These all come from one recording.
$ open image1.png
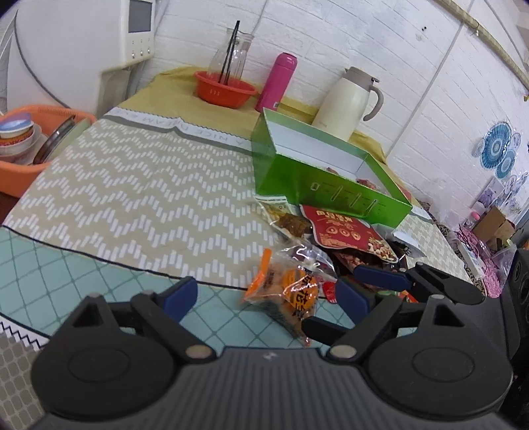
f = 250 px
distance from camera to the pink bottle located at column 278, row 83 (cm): 63.8
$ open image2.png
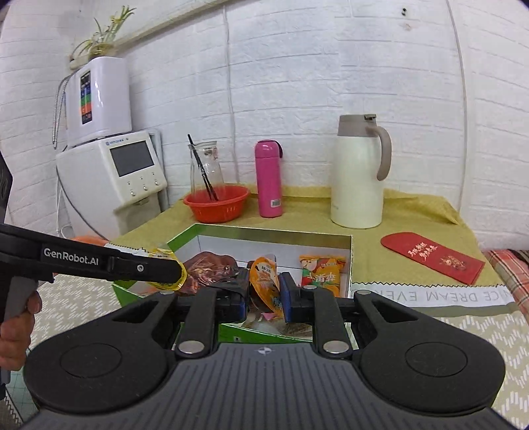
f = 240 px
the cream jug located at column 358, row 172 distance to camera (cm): 51.4
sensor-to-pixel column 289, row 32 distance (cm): 54.9
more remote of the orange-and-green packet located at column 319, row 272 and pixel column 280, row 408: orange-and-green packet located at column 319, row 272
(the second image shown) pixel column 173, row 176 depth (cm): 84.3
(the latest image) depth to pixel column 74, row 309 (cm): 30.4
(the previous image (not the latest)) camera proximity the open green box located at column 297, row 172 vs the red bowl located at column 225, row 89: open green box
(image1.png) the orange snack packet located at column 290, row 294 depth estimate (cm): 19.8
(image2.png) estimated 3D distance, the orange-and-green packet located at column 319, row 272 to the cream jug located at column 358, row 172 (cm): 27.3
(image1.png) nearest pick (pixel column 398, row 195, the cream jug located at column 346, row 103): pixel column 398, row 195
